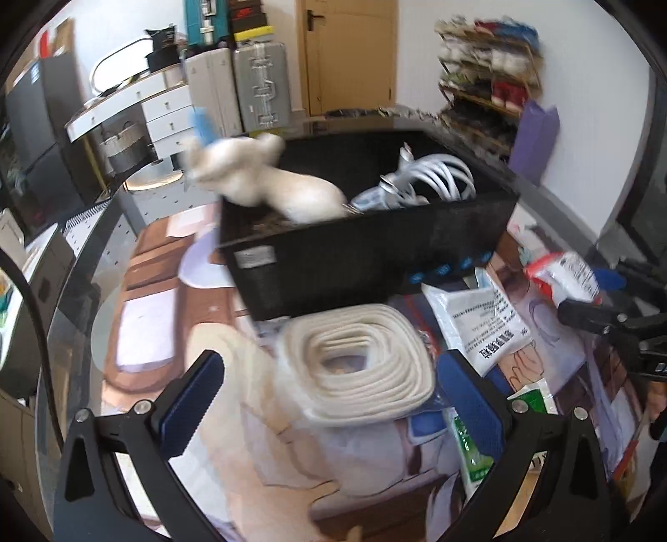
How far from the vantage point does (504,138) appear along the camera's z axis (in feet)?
3.387

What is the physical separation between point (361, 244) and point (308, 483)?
11.9 cm

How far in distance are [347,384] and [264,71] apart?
1.786 metres

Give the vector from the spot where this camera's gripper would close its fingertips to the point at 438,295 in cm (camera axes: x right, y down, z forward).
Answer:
(6.1, -2.4, 0.6)

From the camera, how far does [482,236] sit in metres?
0.142

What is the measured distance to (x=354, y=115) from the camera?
1089 mm

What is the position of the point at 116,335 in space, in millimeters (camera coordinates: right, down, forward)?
(-168, 46, 144)

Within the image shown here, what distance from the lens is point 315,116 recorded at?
2007 millimetres

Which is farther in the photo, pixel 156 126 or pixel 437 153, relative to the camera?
pixel 156 126

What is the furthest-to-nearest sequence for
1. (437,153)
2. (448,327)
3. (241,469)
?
(437,153) > (448,327) > (241,469)

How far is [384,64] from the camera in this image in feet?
5.740

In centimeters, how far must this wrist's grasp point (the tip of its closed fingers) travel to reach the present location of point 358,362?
2.1

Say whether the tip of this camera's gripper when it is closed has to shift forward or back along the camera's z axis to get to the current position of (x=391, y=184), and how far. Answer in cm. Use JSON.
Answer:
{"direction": "forward", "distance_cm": 2.2}

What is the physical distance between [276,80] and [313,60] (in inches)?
26.09

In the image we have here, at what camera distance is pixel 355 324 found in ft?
0.422

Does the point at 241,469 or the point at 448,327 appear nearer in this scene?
the point at 241,469

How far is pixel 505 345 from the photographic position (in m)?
0.126

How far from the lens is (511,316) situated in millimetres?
139

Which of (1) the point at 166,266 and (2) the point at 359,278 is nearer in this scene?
(2) the point at 359,278

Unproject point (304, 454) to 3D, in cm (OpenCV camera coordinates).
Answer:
(-1.4, 8.7, 10.4)

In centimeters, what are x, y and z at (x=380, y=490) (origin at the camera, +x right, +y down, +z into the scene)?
(2.3, 10.2, 9.0)

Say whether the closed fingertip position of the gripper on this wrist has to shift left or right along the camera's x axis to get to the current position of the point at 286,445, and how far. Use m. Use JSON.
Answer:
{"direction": "left", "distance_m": 0.023}

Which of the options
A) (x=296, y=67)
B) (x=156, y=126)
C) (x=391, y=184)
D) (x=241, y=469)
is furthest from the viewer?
(x=296, y=67)

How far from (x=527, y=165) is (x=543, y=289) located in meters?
1.316

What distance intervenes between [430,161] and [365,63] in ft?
8.076

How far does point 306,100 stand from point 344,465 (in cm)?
242.5

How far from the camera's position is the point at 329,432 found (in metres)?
0.112
